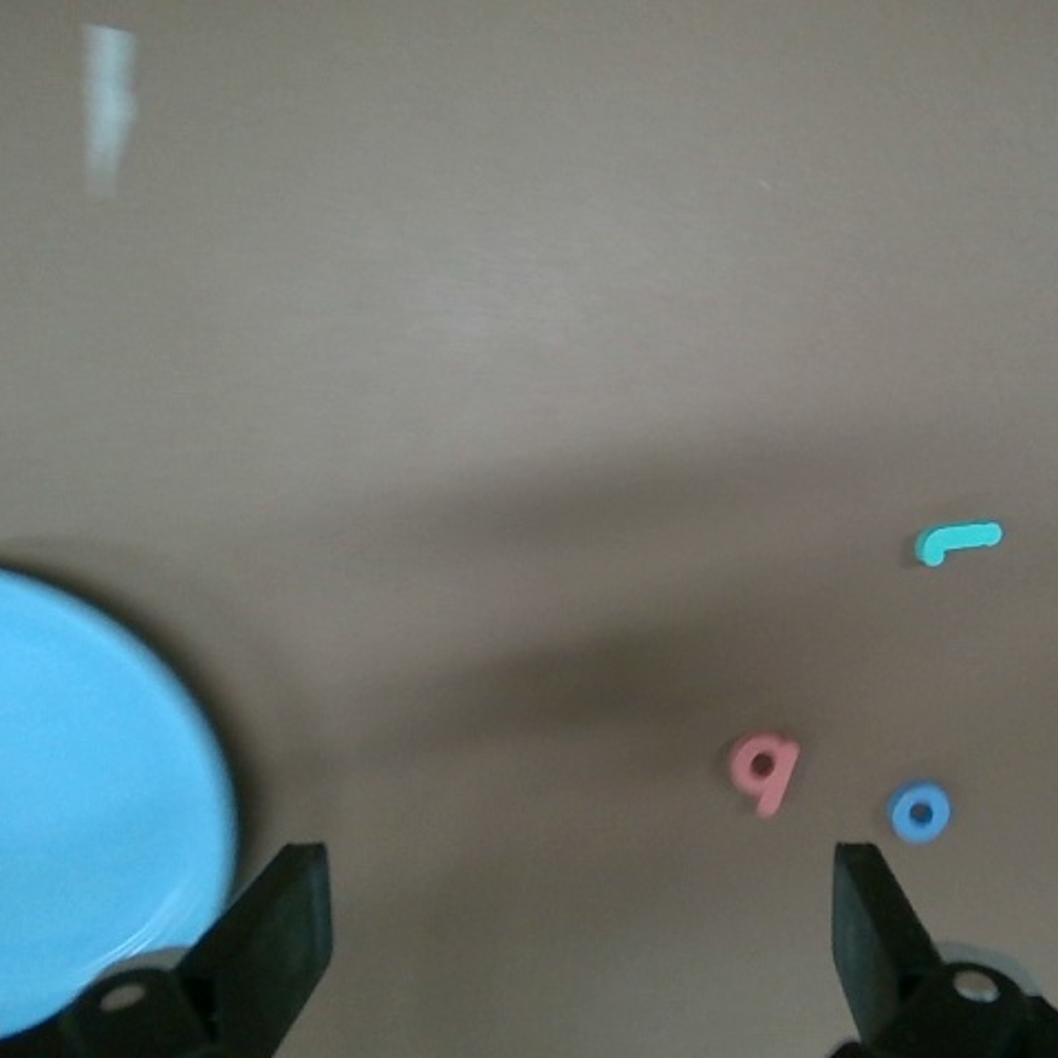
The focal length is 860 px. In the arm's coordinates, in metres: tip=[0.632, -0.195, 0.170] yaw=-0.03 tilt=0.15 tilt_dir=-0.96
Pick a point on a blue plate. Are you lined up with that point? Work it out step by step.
Blue plate: at (80, 794)
Going straight down, the gripper lands at: (571, 607)
Offset right in the picture ~ -0.188 m
Offset up in the picture ~ -0.062 m
Picture right, in the arm's axes = (cos(yaw), sin(yaw)) = (cos(-0.03), sin(-0.03)) = (1.000, -0.030)
Picture up, in the arm's axes = (-sin(yaw), cos(yaw)) = (0.030, 1.000)
Move = offset right * picture right + offset up * picture up = -0.188 * (1.000, -0.030) + (-0.062) * (0.030, 1.000) = (-0.190, -0.056) m
Goal = tip + move = (0.632, -0.195) + (-0.190, -0.056) = (0.442, -0.251) m
Distance to move = sqrt((-0.190)**2 + (-0.056)**2) = 0.198 m
Lined up (within 0.02 m)? 0.198 >= 0.02, so no
